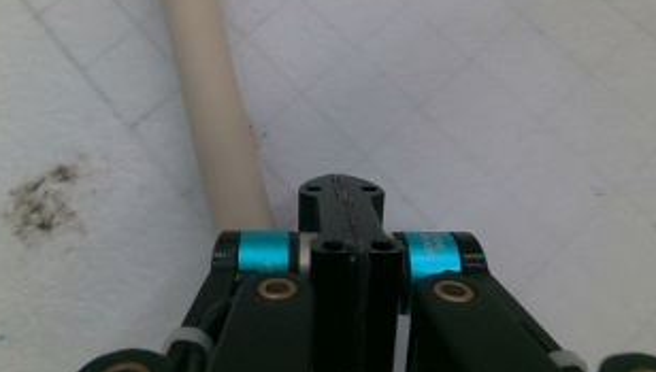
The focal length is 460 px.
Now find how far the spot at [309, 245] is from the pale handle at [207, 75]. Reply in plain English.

Straight-line distance, the pale handle at [207, 75] to the spot at [309, 245]: 6.4 centimetres.

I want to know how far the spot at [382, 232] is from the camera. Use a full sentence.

The camera is separated from the spot at [382, 232] by 8.0 centimetres.

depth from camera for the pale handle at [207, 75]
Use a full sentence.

From the look of it, the pale handle at [207, 75] is 12.0 centimetres from the camera.

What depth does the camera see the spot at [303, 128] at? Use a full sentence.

Relative to the camera, the spot at [303, 128] sits at a depth of 12.1 centimetres.

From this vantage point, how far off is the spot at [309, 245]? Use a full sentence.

Relative to the camera, the spot at [309, 245] sits at a depth of 7.8 centimetres.

